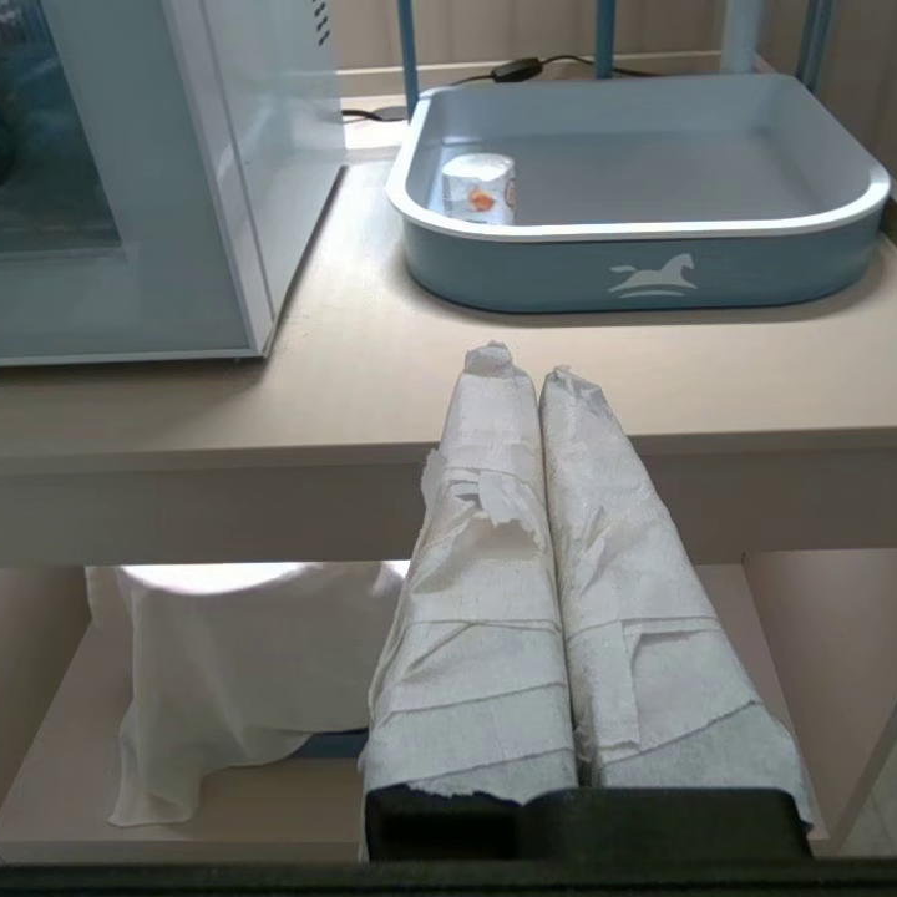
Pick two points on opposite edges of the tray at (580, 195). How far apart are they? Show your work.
True span ≈ 33.0 cm
Opposite edges: (392, 201), (888, 186)
Span in the image = √((888 − 392)² + (201 − 186)²) = 496 px
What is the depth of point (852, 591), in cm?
68.8
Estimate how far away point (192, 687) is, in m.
0.76
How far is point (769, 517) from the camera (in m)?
0.48
